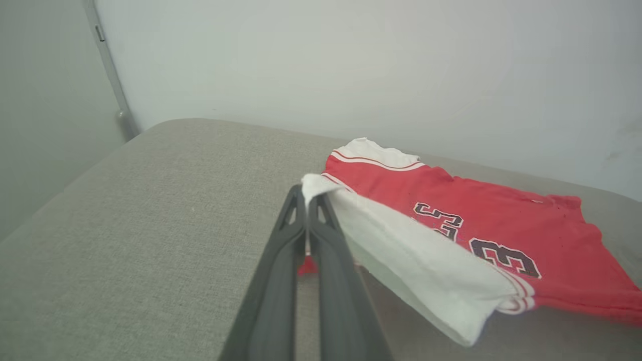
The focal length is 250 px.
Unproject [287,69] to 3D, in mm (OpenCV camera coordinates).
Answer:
(-79, -255, 610)

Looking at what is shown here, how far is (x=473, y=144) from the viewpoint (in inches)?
26.21

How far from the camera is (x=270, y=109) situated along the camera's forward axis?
67.8 cm

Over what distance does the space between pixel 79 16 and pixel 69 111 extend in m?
0.224

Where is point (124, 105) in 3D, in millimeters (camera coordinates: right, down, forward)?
(-584, -201, 720)

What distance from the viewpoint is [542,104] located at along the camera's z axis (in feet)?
1.918

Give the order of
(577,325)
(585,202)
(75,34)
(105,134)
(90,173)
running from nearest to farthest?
1. (577,325)
2. (90,173)
3. (585,202)
4. (75,34)
5. (105,134)

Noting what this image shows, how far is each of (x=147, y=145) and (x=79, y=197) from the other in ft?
0.441

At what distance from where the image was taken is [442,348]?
22.1 centimetres

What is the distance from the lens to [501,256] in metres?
0.301

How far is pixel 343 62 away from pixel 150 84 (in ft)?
1.781

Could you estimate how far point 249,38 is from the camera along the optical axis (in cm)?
57.8

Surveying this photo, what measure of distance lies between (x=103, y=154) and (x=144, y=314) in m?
0.678

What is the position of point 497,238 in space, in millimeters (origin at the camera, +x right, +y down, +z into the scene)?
(240, 89, 324)

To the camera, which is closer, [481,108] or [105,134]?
[481,108]

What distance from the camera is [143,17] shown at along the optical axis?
578 millimetres

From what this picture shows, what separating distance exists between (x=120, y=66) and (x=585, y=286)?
1048mm

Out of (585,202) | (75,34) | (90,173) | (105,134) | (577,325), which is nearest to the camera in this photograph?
(577,325)

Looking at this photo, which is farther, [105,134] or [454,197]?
[105,134]

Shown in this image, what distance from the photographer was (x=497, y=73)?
55.9cm

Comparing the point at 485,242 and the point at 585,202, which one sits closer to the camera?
the point at 485,242

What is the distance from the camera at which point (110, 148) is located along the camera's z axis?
698mm

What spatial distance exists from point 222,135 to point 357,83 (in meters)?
0.345
